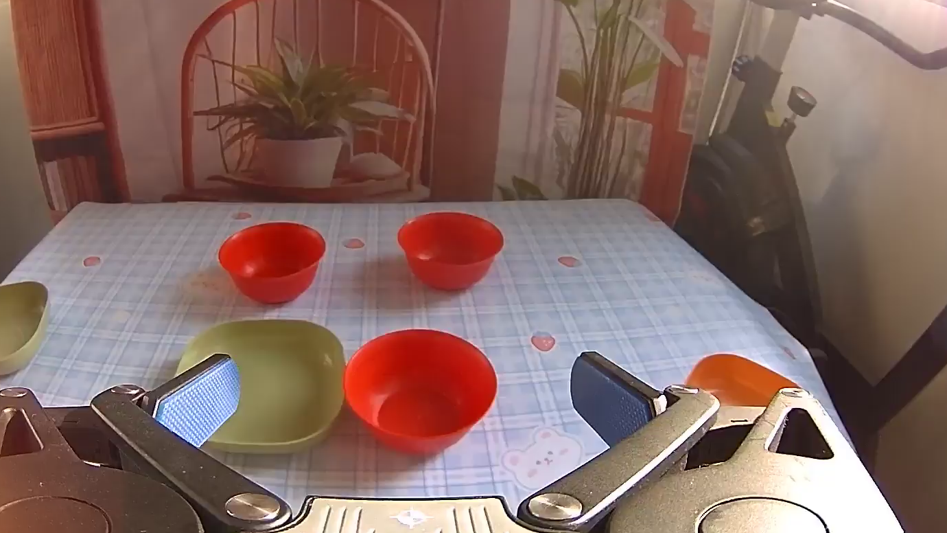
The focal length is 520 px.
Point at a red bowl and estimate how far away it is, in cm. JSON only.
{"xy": [419, 387], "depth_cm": 43.5}
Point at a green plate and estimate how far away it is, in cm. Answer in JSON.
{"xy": [289, 362], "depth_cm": 45.3}
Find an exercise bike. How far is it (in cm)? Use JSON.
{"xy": [743, 216], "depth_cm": 82.7}
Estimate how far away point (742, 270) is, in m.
0.826
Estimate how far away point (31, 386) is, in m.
0.398
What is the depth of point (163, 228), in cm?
68.3
